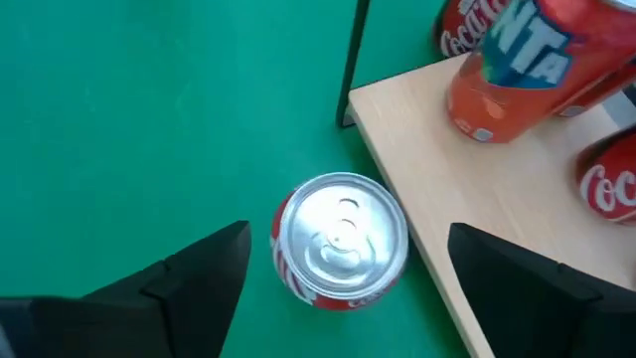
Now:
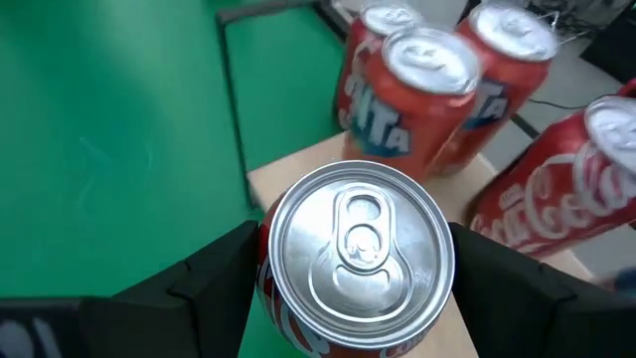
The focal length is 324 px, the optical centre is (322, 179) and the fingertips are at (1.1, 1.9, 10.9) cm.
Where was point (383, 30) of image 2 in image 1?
out of view
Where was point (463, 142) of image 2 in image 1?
[604, 81]
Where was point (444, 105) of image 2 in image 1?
[631, 29]
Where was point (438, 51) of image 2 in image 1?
out of view
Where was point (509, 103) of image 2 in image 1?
out of view
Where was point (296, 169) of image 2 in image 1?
[398, 93]
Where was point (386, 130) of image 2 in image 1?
[539, 55]
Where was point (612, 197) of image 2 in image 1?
out of view
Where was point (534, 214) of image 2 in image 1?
out of view
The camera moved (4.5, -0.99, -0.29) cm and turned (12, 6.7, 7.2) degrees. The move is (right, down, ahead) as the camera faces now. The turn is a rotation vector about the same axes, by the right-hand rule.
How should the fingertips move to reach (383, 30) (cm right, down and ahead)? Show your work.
Same point in image 1: out of view, so can't triangulate
Depth by eye ≈ 25.7 cm
Right of the camera ≈ 4.8 cm
Down from the camera ≈ -12.0 cm
Offset = (right, down, depth) − fingertips = (4.8, -12.0, 25.7) − (1.1, 1.9, 10.9) = (3.7, -13.9, 14.8) cm
Between the fingers? no
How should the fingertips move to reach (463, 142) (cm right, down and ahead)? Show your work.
Same point in image 1: (604, 81)
Lens distortion: small
Corrected for the turn = (604, 81) rotated by (-12, -6.7, -7.2) degrees = (524, 129)
Shift in x = 524 − 463 = 61 px
Pixels from centre = 524 − 322 = 202 px
Depth = (focal length × move right − pixels from centre × move ahead) / shift = (324 × 4.5 − 202 × (-0.29)) / 61 = (1458 − (-58.58)) / 61 = 1516.58 / 61 = 24.9 cm
Right of the camera = (x − centre x) × depth / focal length = (463 − 322) × 24.9 / 324 = 10.8 cm
Down from the camera = (y − centre y) × depth / focal length = (142 − 179) × 24.9 / 324 = -2.8 cm
Offset = (right, down, depth) − fingertips = (10.8, -2.8, 24.9) − (1.1, 1.9, 10.9) = (9.7, -4.7, 14.0) cm
Between the fingers? no
